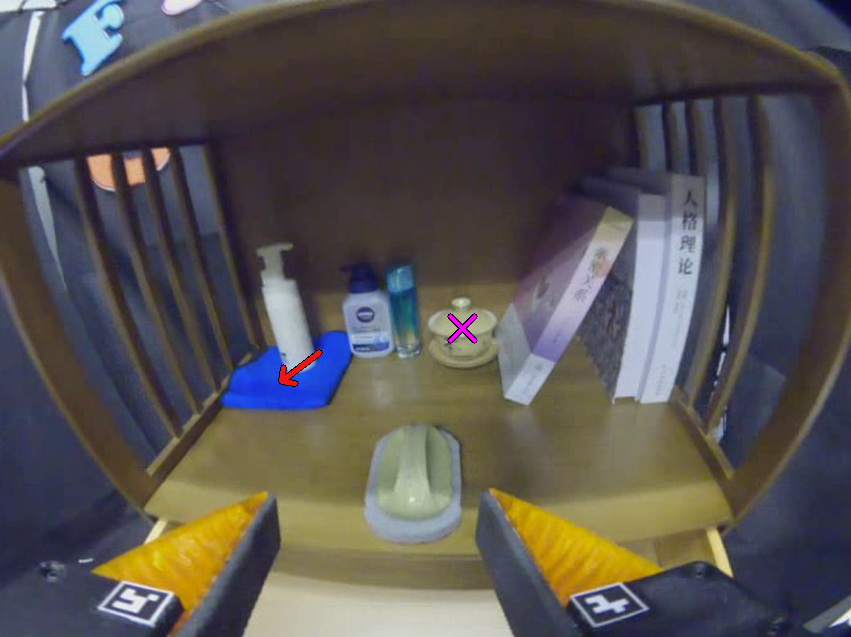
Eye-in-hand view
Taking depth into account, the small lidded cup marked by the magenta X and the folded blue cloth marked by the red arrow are 226 millimeters apart.
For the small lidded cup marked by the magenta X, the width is 76 millimeters.
